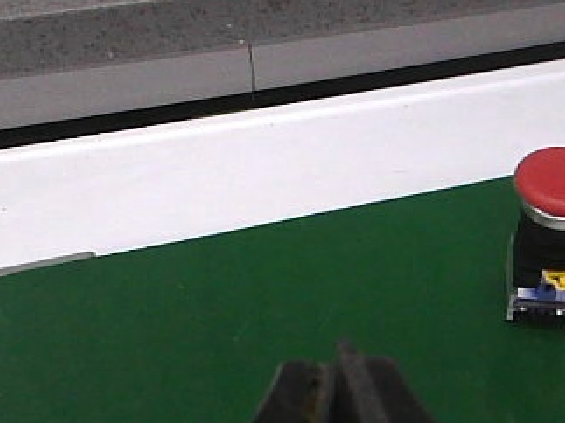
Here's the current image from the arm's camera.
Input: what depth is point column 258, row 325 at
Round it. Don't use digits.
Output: thirty-eight centimetres
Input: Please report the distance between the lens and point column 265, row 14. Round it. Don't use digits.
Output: fifty-five centimetres
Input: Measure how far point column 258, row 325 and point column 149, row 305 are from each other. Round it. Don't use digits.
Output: five centimetres
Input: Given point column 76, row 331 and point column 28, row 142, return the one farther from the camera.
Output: point column 28, row 142
